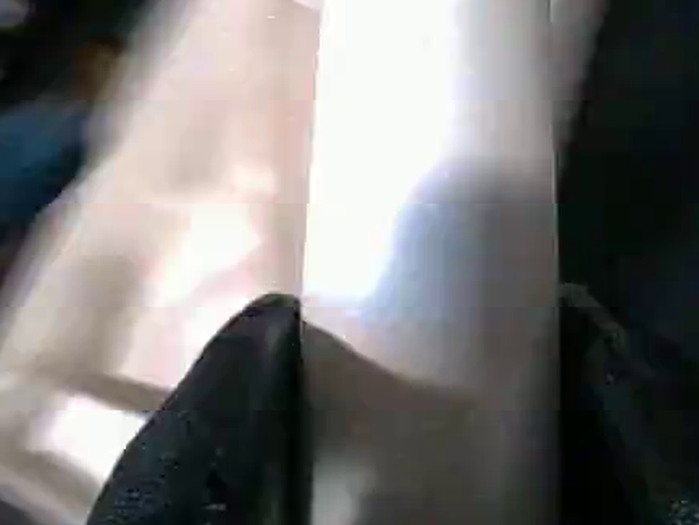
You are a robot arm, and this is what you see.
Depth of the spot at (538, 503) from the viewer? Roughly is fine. Estimated at 8 centimeters.
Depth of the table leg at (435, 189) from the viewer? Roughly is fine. Estimated at 9 centimeters.
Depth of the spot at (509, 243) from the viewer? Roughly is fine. Estimated at 9 centimeters.
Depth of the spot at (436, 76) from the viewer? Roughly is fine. Estimated at 9 centimeters.
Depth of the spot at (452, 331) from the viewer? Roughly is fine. Estimated at 8 centimeters.
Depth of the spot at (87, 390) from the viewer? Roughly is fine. Estimated at 33 centimeters.
